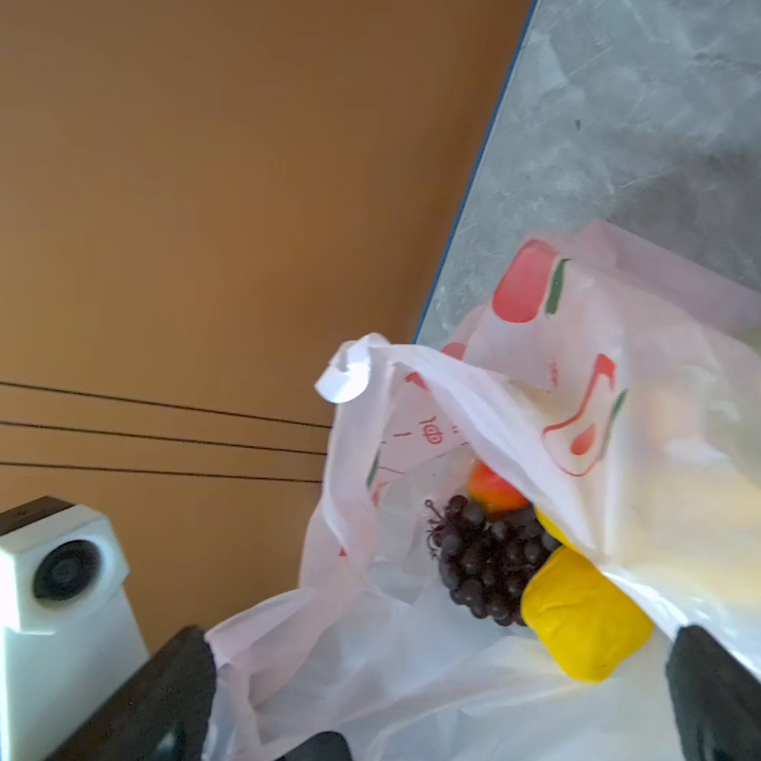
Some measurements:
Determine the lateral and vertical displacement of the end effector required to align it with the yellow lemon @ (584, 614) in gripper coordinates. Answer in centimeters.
Right 8.1 centimeters / down 18.0 centimeters.
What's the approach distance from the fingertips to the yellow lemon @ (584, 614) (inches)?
About 6.1 inches.
